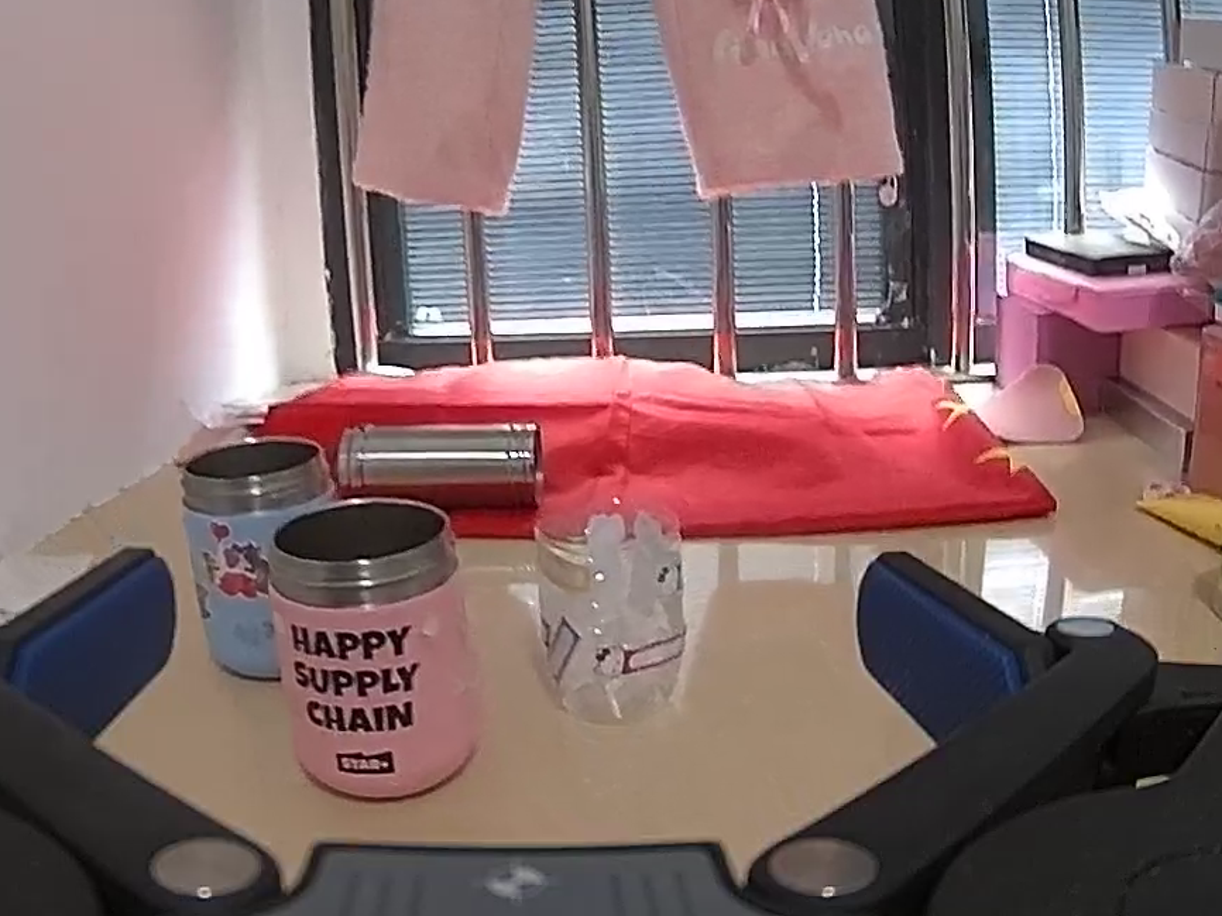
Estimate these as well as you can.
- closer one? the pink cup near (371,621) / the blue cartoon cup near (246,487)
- The pink cup
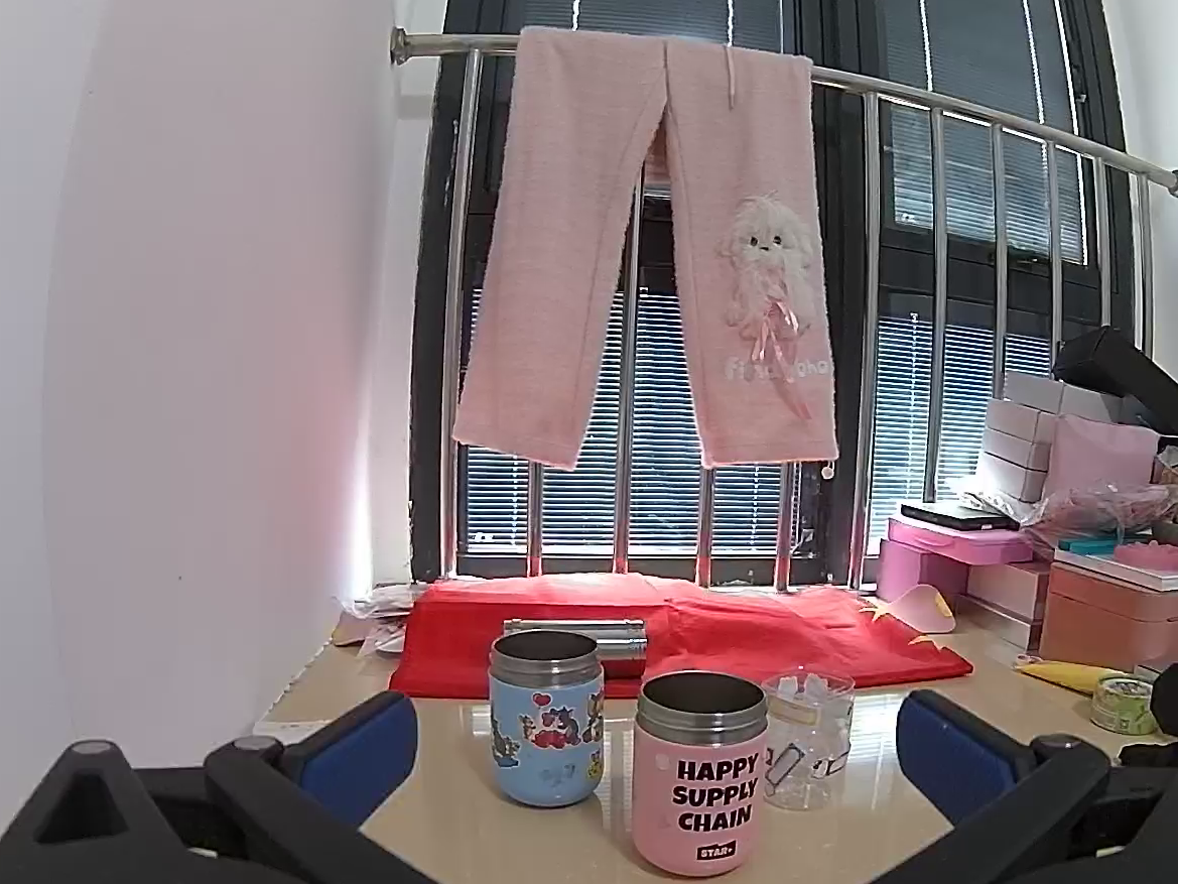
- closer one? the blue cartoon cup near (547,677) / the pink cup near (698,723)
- The pink cup
